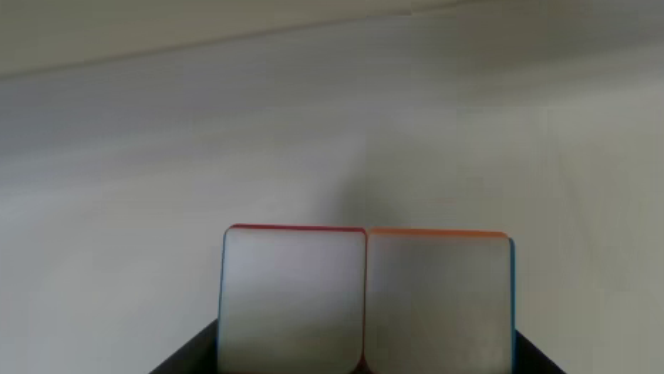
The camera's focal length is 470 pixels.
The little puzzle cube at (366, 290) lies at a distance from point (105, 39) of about 23.1 cm.
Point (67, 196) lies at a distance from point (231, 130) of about 8.1 cm.
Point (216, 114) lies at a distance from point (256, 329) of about 17.6 cm.
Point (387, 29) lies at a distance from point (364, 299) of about 21.5 cm.
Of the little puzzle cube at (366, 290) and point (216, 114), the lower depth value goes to the little puzzle cube at (366, 290).
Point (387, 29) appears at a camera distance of 26.4 cm.
